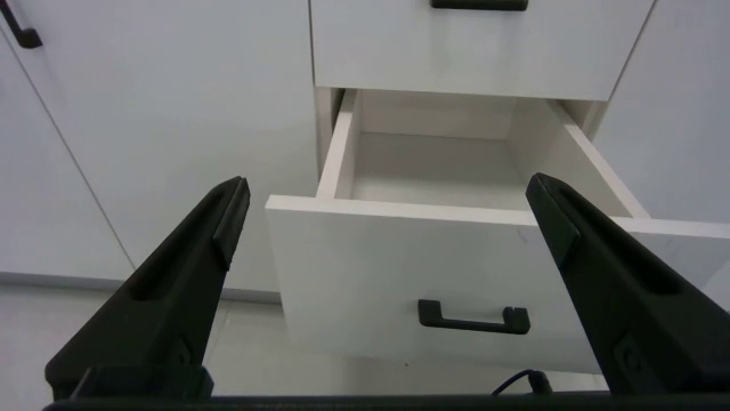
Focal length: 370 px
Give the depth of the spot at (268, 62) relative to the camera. 0.479 m, roughly.
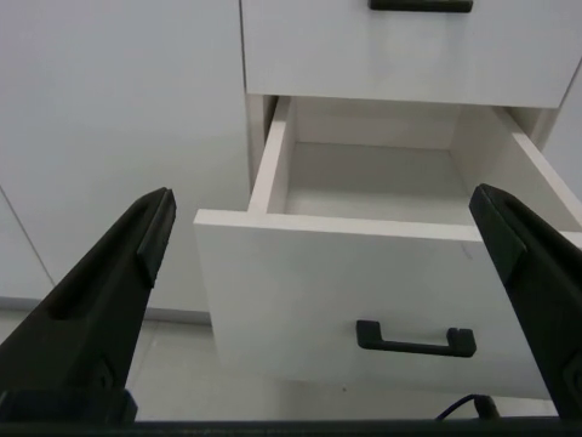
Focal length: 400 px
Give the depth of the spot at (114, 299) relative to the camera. 0.088 m, roughly.
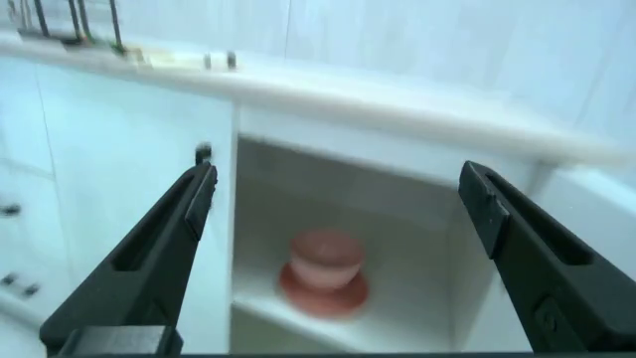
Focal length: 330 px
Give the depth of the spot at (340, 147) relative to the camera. 0.387 m, roughly.
